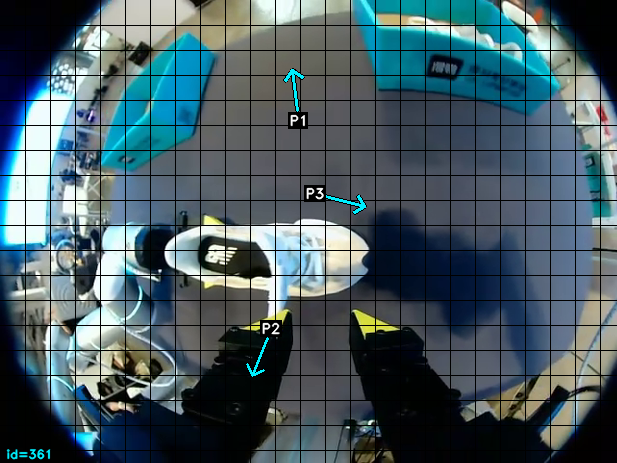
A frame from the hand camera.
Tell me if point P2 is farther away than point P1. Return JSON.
{"result": false}
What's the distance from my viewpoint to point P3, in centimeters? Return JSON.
{"result_cm": 28.8}
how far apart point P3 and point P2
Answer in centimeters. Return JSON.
{"result_cm": 26.1}
